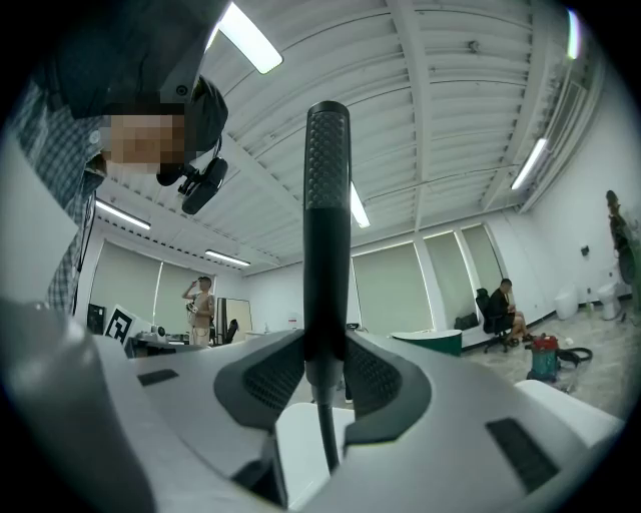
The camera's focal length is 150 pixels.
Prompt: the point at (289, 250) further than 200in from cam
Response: no

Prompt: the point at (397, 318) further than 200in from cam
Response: no

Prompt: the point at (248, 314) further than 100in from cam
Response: yes

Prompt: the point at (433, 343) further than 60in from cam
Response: yes

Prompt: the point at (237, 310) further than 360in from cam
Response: no

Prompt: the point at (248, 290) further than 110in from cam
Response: yes

